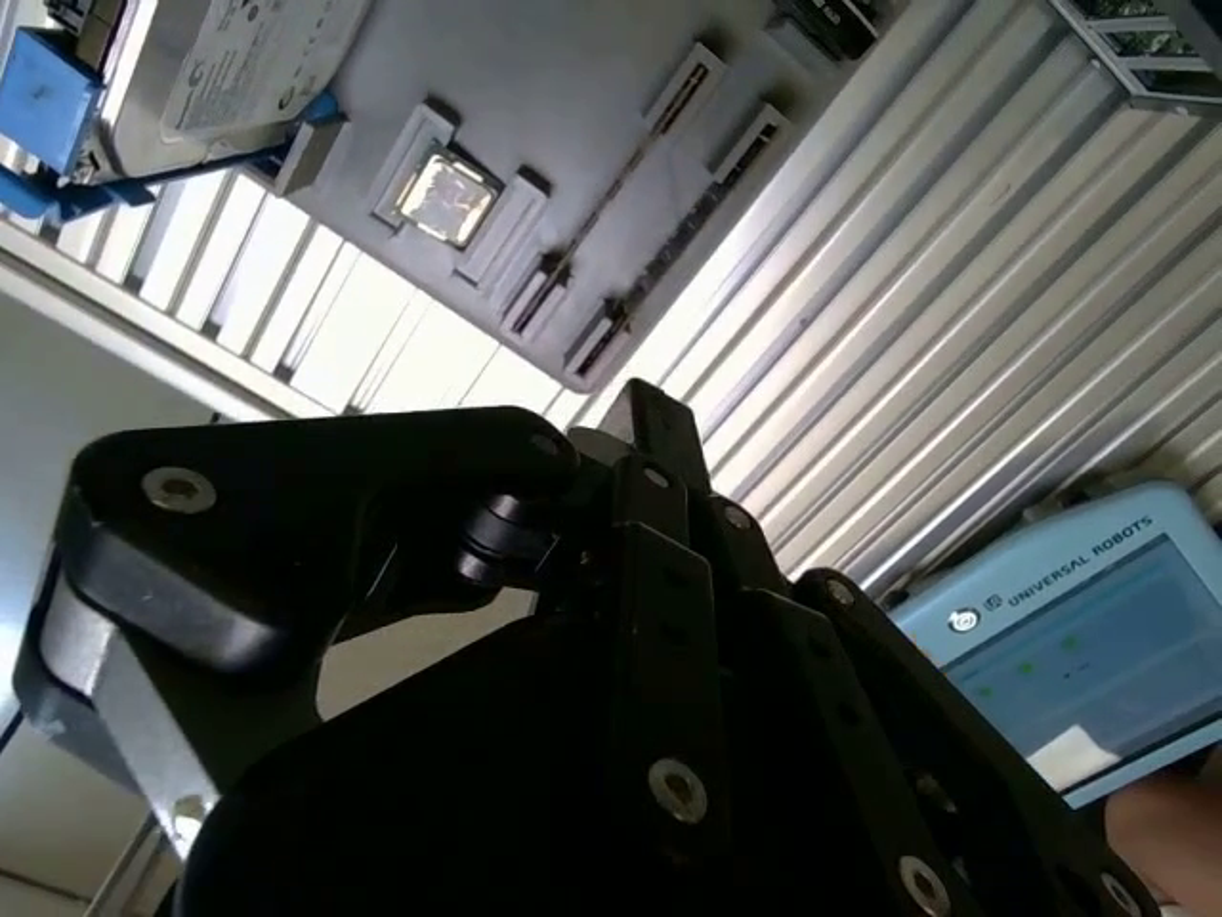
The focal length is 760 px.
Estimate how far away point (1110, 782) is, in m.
0.478
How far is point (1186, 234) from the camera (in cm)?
34.7
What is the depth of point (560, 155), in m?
0.327
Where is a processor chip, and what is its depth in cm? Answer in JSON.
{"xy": [447, 199], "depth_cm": 33.0}
